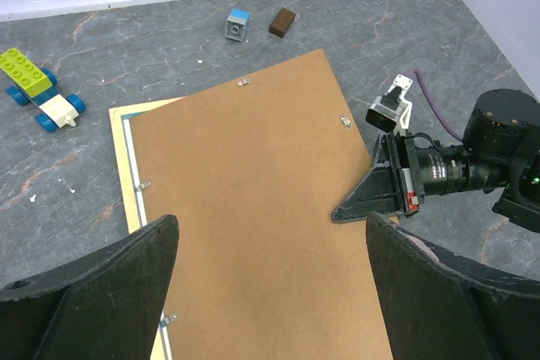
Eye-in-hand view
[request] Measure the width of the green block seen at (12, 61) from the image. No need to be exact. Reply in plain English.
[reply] 33 mm
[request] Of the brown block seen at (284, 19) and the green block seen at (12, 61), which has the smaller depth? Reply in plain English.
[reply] The green block.
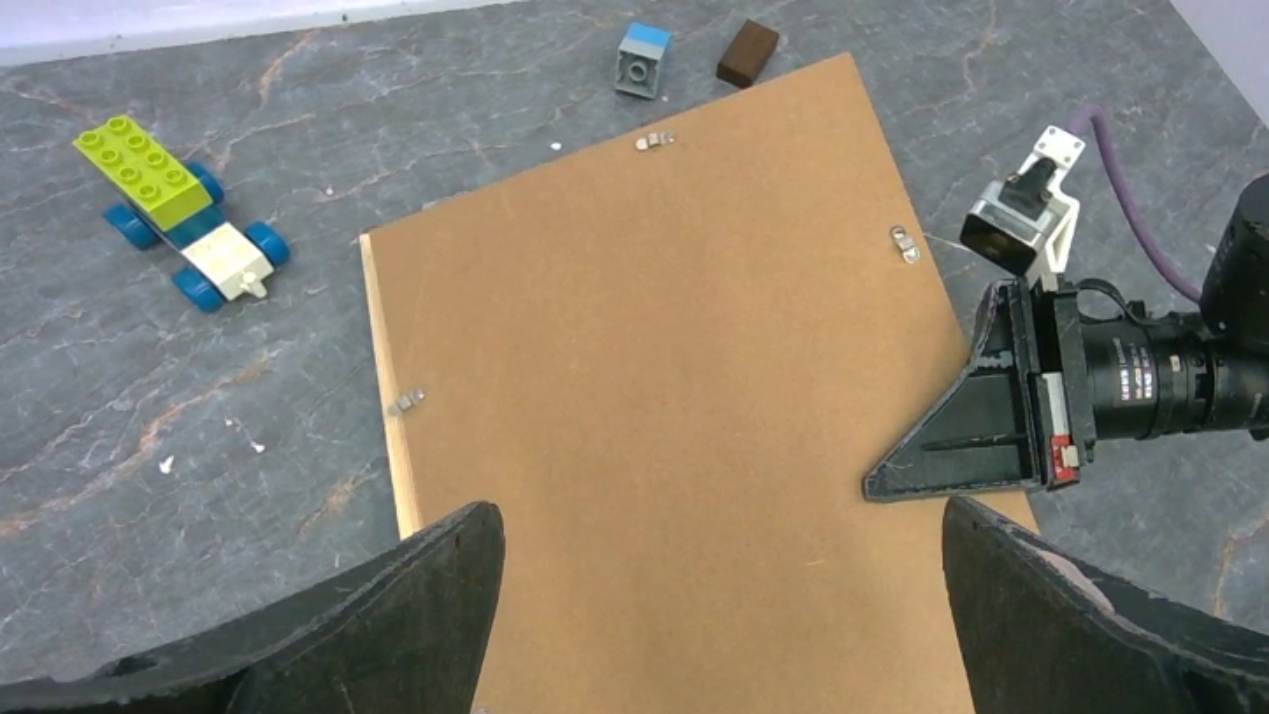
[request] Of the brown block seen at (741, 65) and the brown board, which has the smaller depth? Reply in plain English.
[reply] The brown board.
